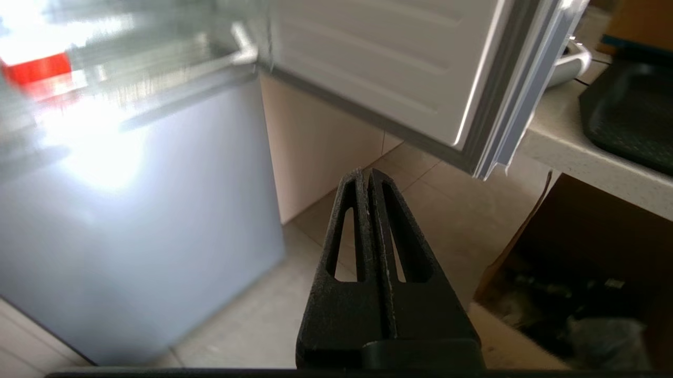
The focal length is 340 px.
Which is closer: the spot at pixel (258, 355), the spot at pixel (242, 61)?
The nearer one is the spot at pixel (242, 61).
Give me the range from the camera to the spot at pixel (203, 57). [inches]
Roughly 25.6 in.
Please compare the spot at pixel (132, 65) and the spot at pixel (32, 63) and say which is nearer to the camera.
That's the spot at pixel (32, 63).
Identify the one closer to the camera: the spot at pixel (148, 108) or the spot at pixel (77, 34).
It looks like the spot at pixel (77, 34) is nearer.
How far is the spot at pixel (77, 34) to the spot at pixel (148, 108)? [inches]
I get 6.0 in.
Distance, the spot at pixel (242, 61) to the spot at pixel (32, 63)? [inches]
Approximately 11.7 in.
